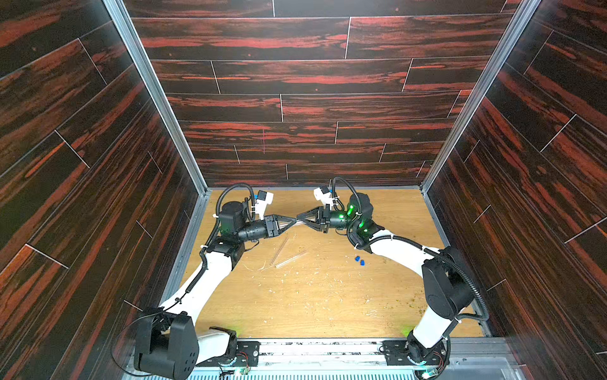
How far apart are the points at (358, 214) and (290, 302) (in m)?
0.445
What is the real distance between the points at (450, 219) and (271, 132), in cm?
88.3
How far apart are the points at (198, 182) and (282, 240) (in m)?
0.554
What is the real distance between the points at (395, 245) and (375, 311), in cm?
37.8
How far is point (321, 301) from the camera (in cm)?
85.5
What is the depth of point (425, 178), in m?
1.202
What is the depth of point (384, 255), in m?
0.617
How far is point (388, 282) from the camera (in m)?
0.920
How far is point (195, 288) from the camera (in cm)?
47.5
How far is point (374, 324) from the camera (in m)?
0.808
